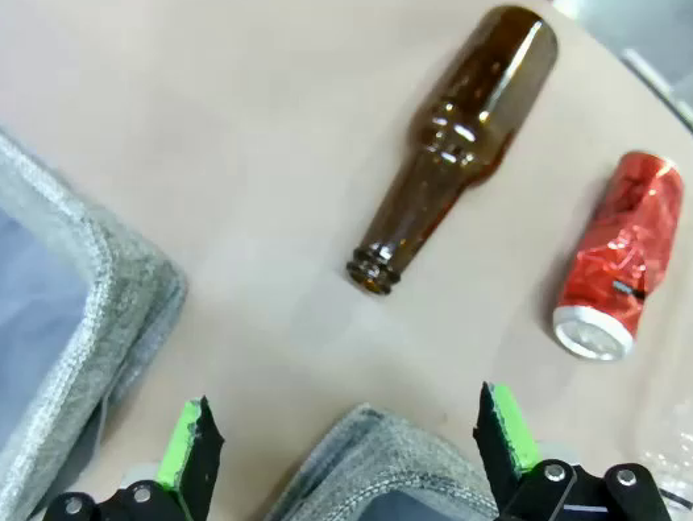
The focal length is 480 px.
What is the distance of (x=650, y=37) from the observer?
1219 millimetres

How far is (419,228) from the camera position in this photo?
230 mm

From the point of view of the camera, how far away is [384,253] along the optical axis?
0.741 ft

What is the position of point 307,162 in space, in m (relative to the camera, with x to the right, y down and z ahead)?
(-0.021, -0.054, 0.263)

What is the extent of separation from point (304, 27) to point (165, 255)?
16.3 centimetres

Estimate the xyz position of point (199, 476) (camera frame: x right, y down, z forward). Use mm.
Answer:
(-38, 56, 113)

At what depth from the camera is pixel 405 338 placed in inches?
10.11

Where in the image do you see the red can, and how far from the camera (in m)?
(617, 255), 0.238 m

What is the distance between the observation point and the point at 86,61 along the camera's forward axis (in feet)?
0.829

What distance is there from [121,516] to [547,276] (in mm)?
261

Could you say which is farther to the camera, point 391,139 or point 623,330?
point 391,139

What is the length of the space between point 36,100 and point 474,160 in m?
0.260

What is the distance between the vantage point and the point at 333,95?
272 mm

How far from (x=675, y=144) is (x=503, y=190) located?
18.1 centimetres

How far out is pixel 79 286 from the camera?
22.5 centimetres

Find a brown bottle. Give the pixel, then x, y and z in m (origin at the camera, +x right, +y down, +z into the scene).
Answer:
(457, 144), at (0.055, -0.058, 0.231)

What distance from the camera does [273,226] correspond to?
25.5 centimetres

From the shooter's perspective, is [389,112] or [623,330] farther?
[389,112]

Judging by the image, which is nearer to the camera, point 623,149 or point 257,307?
point 257,307
